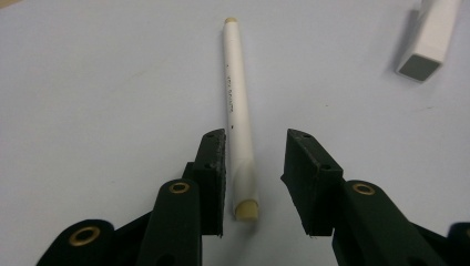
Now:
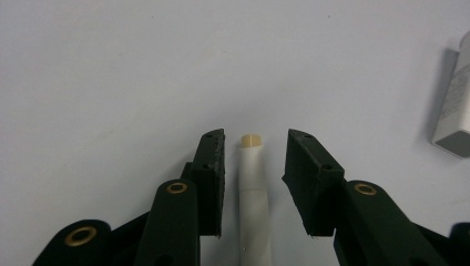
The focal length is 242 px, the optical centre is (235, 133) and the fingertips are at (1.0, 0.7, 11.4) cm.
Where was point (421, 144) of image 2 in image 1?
[388, 74]
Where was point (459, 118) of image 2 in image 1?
[413, 46]
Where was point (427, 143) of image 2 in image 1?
[393, 73]
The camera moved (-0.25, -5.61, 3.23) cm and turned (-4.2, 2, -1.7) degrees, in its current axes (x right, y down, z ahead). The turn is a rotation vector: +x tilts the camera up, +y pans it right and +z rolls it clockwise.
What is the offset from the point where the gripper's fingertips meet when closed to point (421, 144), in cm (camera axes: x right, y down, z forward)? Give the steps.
Match in image 1: (388, 74)
Lens distortion: small
Corrected for the turn = (388, 74) rotated by (4.2, -2, 1.7) degrees = (381, 61)
Disparity in y = 61 - 144 = -83 px
Pixels from centre = 61 - 133 = -72 px
Depth = (focal length * move down - pixels from centre * move ahead) / disparity = (242 * (-5.61) - (-72) * 3.23) / (-83) = (-1357.62 - (-232.56)) / (-83) = -1125.06 / (-83) = 13.6 cm
Right of the camera: about 10.6 cm
Down from the camera: about 0.7 cm
Offset = (right, down, depth) - fingertips = (10.6, 0.7, 13.6) - (1.0, 0.7, 11.4) = (9.6, 0.0, 2.2) cm
Between the fingers? no
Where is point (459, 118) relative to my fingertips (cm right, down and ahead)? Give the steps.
Match in image 1: (413, 46)
Lens distortion: small
Corrected for the turn = (413, 46) rotated by (4.2, -2, 1.7) degrees = (408, 33)
Disparity in y = 33 - 118 = -85 px
Pixels from centre = 33 - 133 = -100 px
Depth = (focal length * move down - pixels from centre * move ahead) / disparity = (242 * (-5.61) - (-100) * 3.23) / (-85) = (-1357.62 - (-323)) / (-85) = -1034.62 / (-85) = 12.2 cm
Right of the camera: about 11.5 cm
Down from the camera: about -0.8 cm
Offset = (right, down, depth) - fingertips = (11.5, -0.8, 12.2) - (1.0, 0.7, 11.4) = (10.5, -1.5, 0.8) cm
Between the fingers? no
